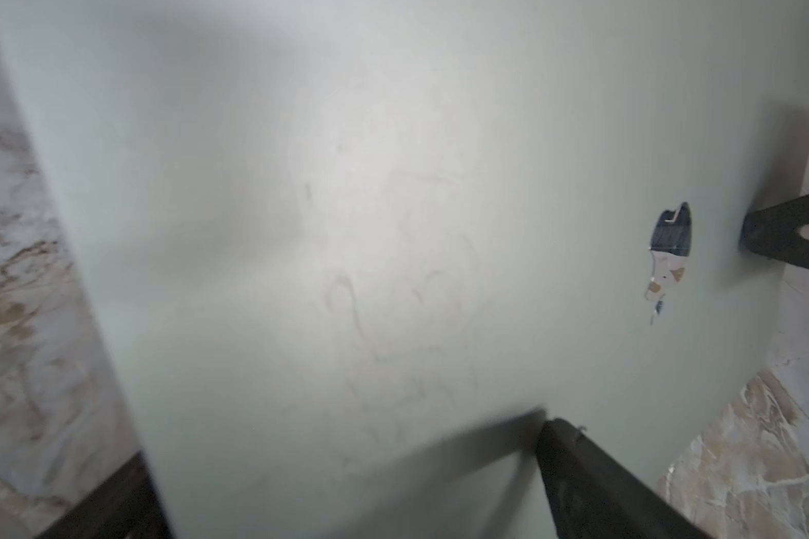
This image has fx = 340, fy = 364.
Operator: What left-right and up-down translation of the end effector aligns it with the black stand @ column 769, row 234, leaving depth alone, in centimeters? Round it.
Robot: right by 16; up by 3
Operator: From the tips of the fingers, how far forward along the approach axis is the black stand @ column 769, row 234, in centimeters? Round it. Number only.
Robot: 6
